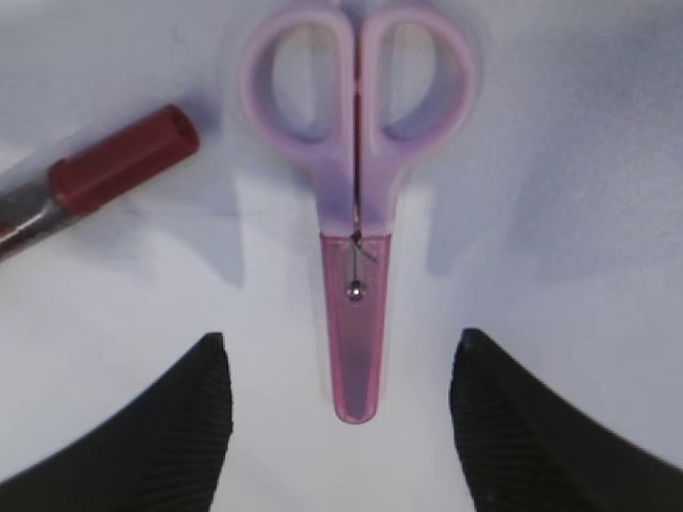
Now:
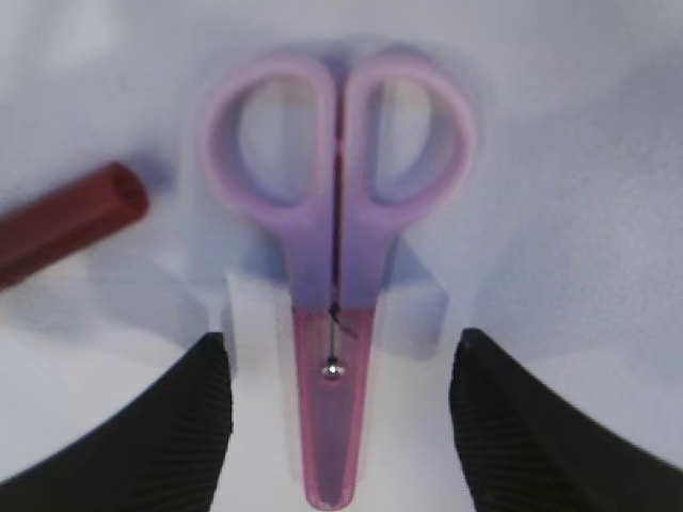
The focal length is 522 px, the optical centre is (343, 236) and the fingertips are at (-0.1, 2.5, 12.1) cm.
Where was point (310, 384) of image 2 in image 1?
[336, 305]
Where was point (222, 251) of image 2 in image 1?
[260, 184]
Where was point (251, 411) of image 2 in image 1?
[285, 331]
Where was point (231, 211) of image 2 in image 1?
[267, 148]
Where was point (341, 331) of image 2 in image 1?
[362, 256]
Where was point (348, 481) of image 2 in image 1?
[371, 396]
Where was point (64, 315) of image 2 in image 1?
[128, 241]
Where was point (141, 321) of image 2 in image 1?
[193, 250]
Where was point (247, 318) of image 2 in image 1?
[282, 246]
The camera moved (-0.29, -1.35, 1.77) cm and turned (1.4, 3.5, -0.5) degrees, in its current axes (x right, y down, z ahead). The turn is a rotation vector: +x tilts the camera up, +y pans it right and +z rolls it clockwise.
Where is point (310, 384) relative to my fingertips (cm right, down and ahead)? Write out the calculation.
Same point in image 1: (336, 305)
Lens distortion: small
Corrected for the turn = (336, 305) rotated by (-1.4, -3.5, 0.5) degrees = (303, 318)
Shift in y = 318 − 384 = -66 px
Pixels from centre = 318 − 236 = 82 px
Depth = (focal length × move down − pixels from centre × move ahead) ÷ shift = (522 × (-1.35) − 82 × 1.77) ÷ (-66) = (-704.7 − 145.14) ÷ (-66) = -849.84 ÷ (-66) = 12.9 cm
Right of the camera = (x − centre x) × depth ÷ focal length = (310 − 343) × 12.9 ÷ 522 = -0.8 cm
Down from the camera = (y − centre y) × depth ÷ focal length = (384 − 236) × 12.9 ÷ 522 = 3.7 cm
Offset = (right, down, depth) − fingertips = (-0.8, 3.7, 12.9) − (-0.1, 2.5, 12.1) = (-0.7, 1.2, 0.8) cm
Between the fingers? maybe
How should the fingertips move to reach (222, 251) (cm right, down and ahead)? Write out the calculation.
Same point in image 1: (260, 184)
Lens distortion: small
Corrected for the turn = (260, 184) rotated by (-1.4, -3.5, 0.5) degrees = (228, 195)
Shift in y = 195 − 251 = -56 px
Pixels from centre = 195 − 236 = -41 px
Depth = (focal length × move down − pixels from centre × move ahead) ÷ shift = (522 × (-1.35) − (-41) × 1.77) ÷ (-56) = (-704.7 − (-72.57)) ÷ (-56) = -632.13 ÷ (-56) = 11.3 cm
Right of the camera = (x − centre x) × depth ÷ focal length = (222 − 343) × 11.3 ÷ 522 = -2.6 cm
Down from the camera = (y − centre y) × depth ÷ focal length = (251 − 236) × 11.3 ÷ 522 = 0.3 cm
Offset = (right, down, depth) − fingertips = (-2.6, 0.3, 11.3) − (-0.1, 2.5, 12.1) = (-2.5, -2.2, -0.8) cm
Between the fingers? no
